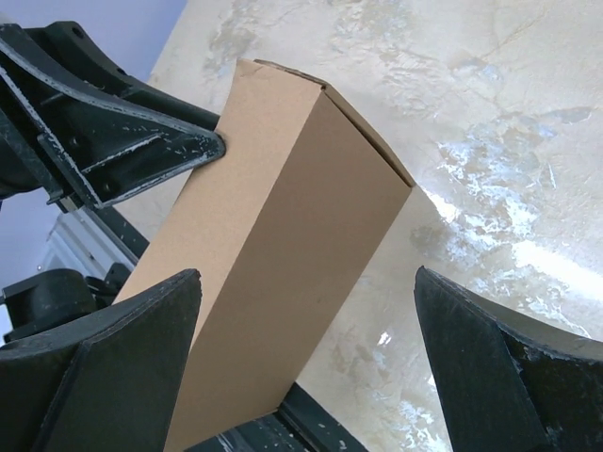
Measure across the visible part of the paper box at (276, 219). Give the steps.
Physical size ~ 23.5 cm
Edges: (170, 427), (340, 95)
Size in the image = sqrt((340 - 170)**2 + (427 - 95)**2) = 373 px
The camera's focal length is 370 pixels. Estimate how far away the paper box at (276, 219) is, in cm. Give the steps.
Distance = focal length * physical size / size in the image = 370 * 23.5 / 373 = 23.3 cm
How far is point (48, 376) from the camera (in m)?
0.063
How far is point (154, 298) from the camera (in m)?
0.109
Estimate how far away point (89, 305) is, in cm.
38.0
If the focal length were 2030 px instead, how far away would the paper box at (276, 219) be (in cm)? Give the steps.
Distance = focal length * physical size / size in the image = 2030 * 23.5 / 373 = 127.9 cm
